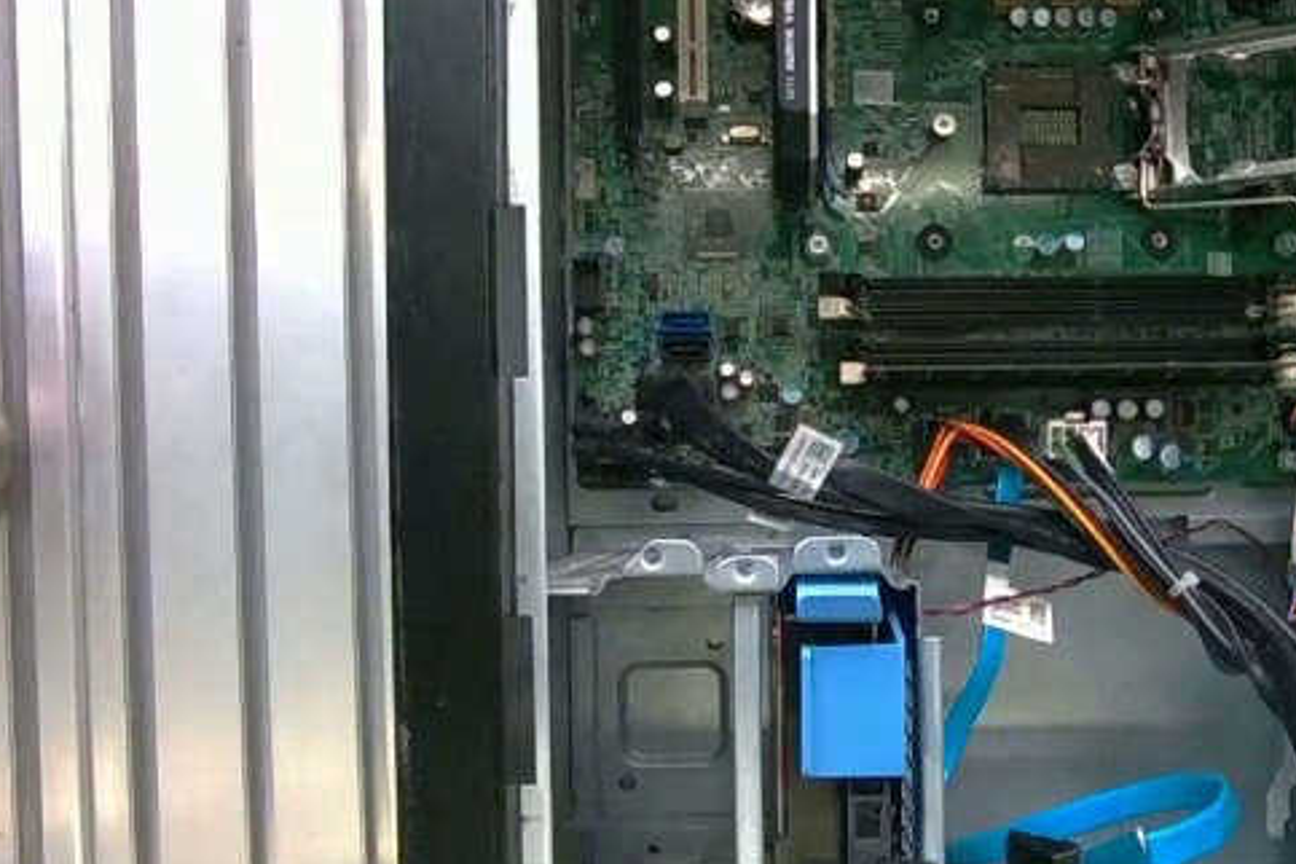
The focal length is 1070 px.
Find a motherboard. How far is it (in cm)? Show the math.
Position in the image: (868, 199)
Opposite edges: (572, 167), (1259, 167)
Apparent size = 1259 − 572 = 687 px
Physical size ≈ 21.9 cm
Distance from the camera = focal length × physical size ÷ apparent size = 1070 × 21.9 ÷ 687 = 34.1 cm
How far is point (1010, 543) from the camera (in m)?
0.300
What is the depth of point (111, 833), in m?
0.366
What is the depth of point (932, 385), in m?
0.347
